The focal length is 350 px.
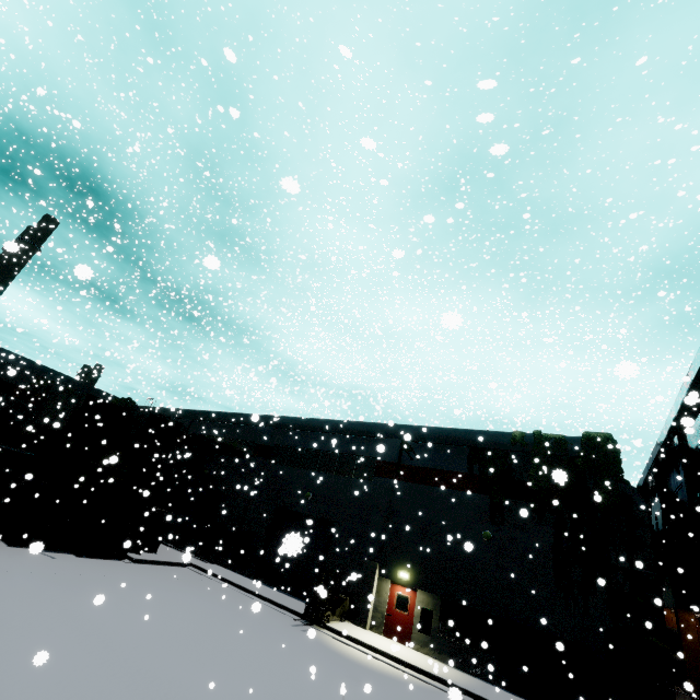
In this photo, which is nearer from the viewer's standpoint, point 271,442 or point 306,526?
point 306,526

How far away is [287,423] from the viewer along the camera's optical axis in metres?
27.6

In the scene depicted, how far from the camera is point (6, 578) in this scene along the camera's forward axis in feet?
41.4

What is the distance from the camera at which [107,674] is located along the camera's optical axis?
27.8 ft

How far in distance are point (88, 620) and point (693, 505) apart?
82.1 feet

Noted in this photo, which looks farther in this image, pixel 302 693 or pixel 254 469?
pixel 254 469

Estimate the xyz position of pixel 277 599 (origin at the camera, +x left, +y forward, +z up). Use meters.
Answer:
(3.91, 18.81, -13.43)

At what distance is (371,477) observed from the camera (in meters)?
22.2

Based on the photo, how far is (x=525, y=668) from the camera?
799 centimetres

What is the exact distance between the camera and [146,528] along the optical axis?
70.1ft

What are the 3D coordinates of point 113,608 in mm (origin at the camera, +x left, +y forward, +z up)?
(8462, 12508, -9244)

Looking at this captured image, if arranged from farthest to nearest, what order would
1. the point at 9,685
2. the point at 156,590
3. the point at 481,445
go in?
1. the point at 481,445
2. the point at 156,590
3. the point at 9,685

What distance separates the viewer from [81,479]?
10.3 metres

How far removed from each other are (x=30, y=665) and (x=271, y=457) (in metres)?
19.1

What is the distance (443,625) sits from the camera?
1661cm

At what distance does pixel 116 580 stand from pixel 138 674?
898cm

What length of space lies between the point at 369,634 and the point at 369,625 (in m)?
0.94

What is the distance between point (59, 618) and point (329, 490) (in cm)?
1451

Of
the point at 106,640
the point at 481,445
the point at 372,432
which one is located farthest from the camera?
the point at 372,432

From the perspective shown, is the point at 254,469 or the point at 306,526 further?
the point at 254,469

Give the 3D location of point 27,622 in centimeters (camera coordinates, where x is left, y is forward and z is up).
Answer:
(908, 987, -769)

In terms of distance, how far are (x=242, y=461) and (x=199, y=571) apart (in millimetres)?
8115

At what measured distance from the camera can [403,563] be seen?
18.7 metres
